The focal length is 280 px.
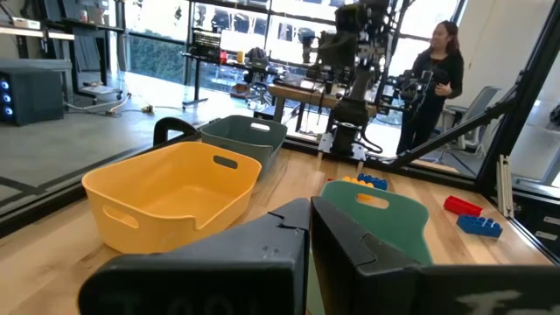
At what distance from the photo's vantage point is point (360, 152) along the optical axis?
753mm

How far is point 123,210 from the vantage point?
27.9 cm

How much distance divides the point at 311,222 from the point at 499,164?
763mm

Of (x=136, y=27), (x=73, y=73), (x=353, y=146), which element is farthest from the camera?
(x=136, y=27)

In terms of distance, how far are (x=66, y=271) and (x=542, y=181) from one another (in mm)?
4511

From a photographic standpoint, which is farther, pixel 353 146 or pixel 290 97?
pixel 290 97

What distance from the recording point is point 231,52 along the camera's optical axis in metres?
3.830

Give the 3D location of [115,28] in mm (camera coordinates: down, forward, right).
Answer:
(-1607, 3418, -2037)

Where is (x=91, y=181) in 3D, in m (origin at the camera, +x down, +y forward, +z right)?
(0.023, 0.309, -0.211)

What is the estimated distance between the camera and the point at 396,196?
0.405 m

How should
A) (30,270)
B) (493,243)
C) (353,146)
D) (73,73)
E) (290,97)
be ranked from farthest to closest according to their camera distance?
1. (73,73)
2. (290,97)
3. (353,146)
4. (493,243)
5. (30,270)

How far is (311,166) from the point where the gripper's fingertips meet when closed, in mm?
567

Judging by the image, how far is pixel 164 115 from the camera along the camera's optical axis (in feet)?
10.994

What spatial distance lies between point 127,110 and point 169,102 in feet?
1.824

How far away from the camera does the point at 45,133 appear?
236.4 centimetres

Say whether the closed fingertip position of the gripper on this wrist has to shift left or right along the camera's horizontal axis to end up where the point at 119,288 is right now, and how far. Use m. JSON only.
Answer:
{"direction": "left", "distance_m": 0.031}

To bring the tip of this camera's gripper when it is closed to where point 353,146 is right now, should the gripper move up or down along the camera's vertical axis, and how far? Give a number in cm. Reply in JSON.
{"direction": "up", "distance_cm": 5.5}

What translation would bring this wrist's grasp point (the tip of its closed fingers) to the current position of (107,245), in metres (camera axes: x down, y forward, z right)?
(0.079, 0.213, -0.212)

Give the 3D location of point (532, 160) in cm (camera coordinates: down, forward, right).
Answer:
(0.3, 334.8, 298.0)

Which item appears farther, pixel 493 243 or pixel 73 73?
pixel 73 73

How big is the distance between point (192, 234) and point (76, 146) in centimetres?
249.8

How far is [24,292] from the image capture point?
25.3 cm

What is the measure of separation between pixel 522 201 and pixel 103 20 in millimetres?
4226

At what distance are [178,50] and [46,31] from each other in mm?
1623

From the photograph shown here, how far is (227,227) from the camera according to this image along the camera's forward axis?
1.291 ft

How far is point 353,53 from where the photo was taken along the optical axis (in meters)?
0.524

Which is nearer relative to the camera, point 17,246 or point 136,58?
point 17,246
